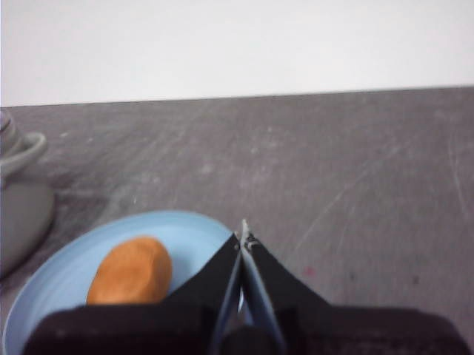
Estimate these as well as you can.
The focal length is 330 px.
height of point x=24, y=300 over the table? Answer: Its height is 2 cm.
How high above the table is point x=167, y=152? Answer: It's 0 cm up.
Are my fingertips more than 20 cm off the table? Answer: No.
